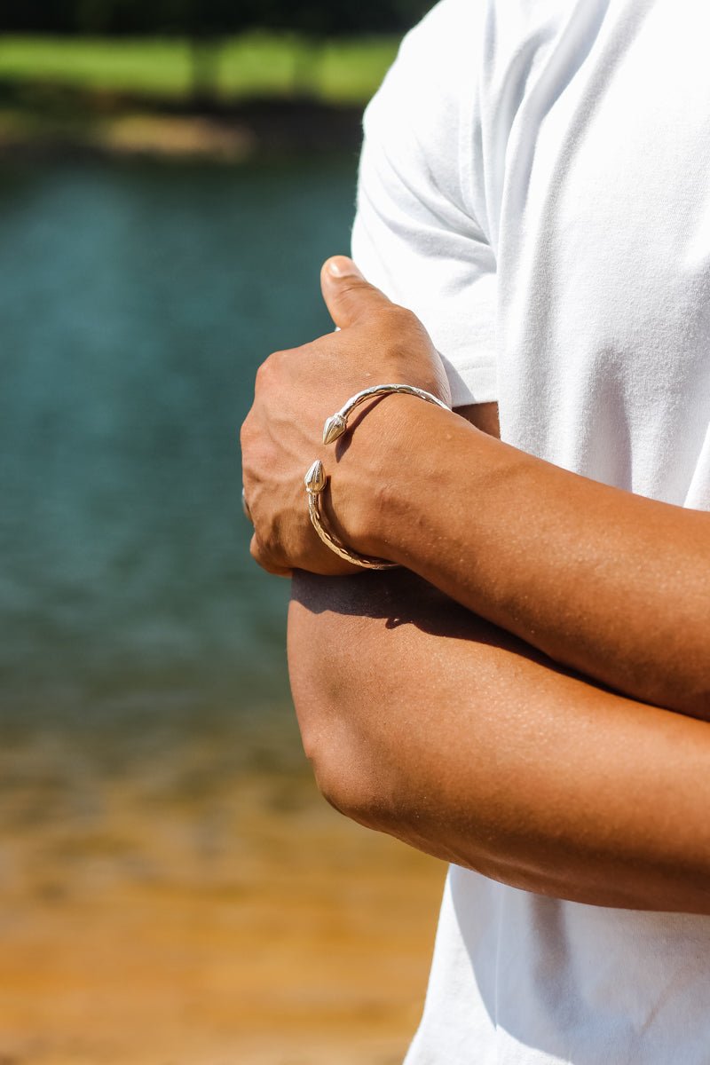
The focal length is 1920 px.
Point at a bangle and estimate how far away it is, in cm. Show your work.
Pixel: (320, 476)
Edge pixels: (329, 547), (375, 384)
Span in the image = sqrt((375 - 329)^2 + (547 - 384)^2) = 169 px
Physical span ≈ 6.2 cm
Depth = focal length * physical span / span in the image = 1920 * 6.2 / 169 = 70.4 cm
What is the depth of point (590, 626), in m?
0.649
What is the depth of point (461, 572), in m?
0.668
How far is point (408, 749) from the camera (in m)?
0.688
